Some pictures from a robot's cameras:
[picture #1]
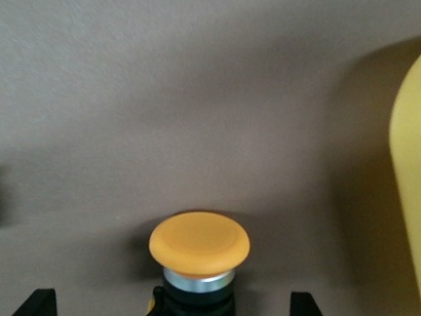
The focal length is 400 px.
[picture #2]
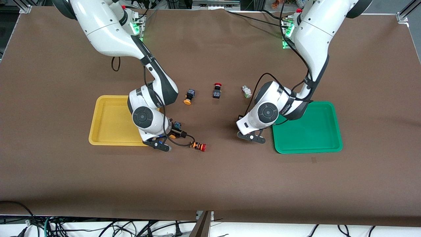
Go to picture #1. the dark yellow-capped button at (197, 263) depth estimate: 137 millimeters
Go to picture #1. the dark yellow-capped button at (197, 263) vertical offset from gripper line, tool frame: 26 millimeters up
